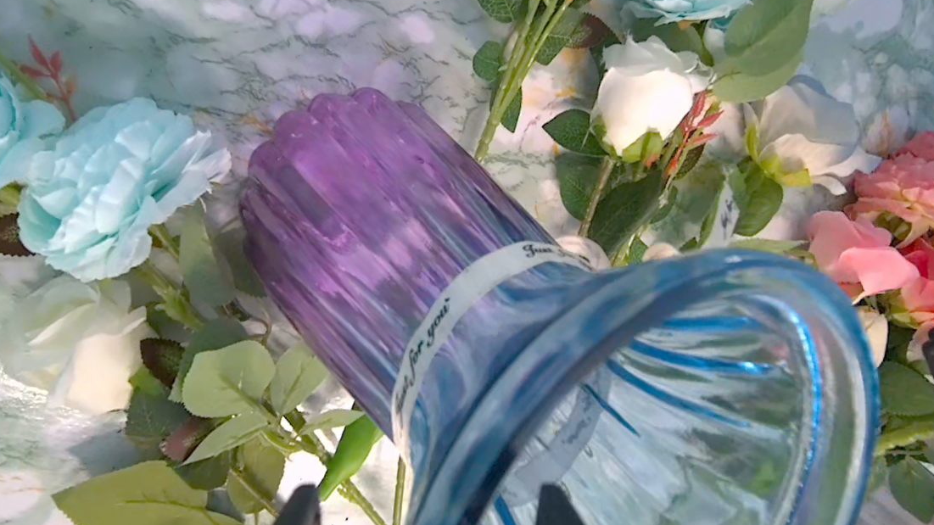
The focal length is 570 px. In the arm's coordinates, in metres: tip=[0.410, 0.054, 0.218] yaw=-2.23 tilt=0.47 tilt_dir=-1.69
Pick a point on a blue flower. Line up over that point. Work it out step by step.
Blue flower: at (131, 163)
Where the gripper would land: (417, 516)
Error right in the image ≈ -0.046 m
Error up in the image ≈ 0.034 m
Image right, in the arm's axes = (cos(yaw), sin(yaw)) = (cos(-2.23), sin(-2.23)) = (-0.612, -0.790)
Image up, in the arm's axes = (-sin(yaw), cos(yaw)) = (0.790, -0.612)
Move = error right × image right + error up × image up = -0.046 × (-0.612, -0.790) + 0.034 × (0.790, -0.612) = (0.055, 0.016) m
New position = tip + move = (0.410, 0.054) + (0.055, 0.016) = (0.465, 0.070) m
Length of the move = √(0.055² + 0.016²) = 0.057 m
Lined up before moving (within 0.02 m)? 0.057 ≥ 0.02, so no
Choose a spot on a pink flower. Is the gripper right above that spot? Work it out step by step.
Pink flower: at (850, 248)
Where the gripper would land: (417, 516)
Error right in the image ≈ 0.404 m
Error up in the image ≈ -0.060 m, ignoring height (the point only appears above the landing spot because of the viewpoint)
Image right, in the arm's axes = (cos(yaw), sin(yaw)) = (cos(-2.23), sin(-2.23)) = (-0.612, -0.790)
Image up, in the arm's axes = (-sin(yaw), cos(yaw)) = (0.790, -0.612)
Move = error right × image right + error up × image up = 0.404 × (-0.612, -0.790) + (-0.060) × (0.790, -0.612) = (-0.295, -0.282) m
New position = tip + move = (0.410, 0.054) + (-0.295, -0.282) = (0.115, -0.228) m
Length of the move = √((-0.295)² + (-0.282)²) = 0.408 m
Lined up (within 0.02 m)? 0.408 ≥ 0.02, so no
